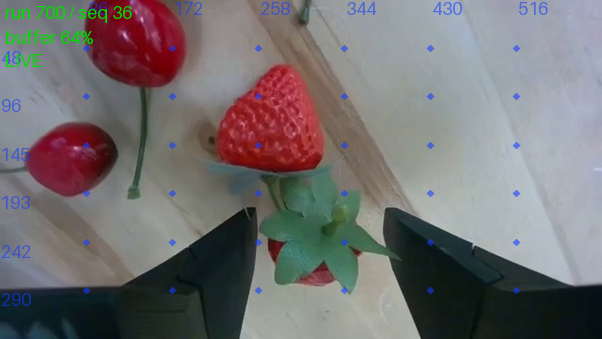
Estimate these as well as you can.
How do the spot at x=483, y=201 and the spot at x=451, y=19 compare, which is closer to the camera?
spot at x=451, y=19
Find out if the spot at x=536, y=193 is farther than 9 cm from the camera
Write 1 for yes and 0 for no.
1
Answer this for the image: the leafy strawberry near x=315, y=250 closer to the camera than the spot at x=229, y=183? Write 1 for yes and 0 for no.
1
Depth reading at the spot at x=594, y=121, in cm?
11.3
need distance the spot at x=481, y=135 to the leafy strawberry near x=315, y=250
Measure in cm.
7.5
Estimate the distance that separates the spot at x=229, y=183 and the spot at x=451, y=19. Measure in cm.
9.5
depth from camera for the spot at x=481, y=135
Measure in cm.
11.3
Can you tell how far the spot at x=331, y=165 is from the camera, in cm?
11.6
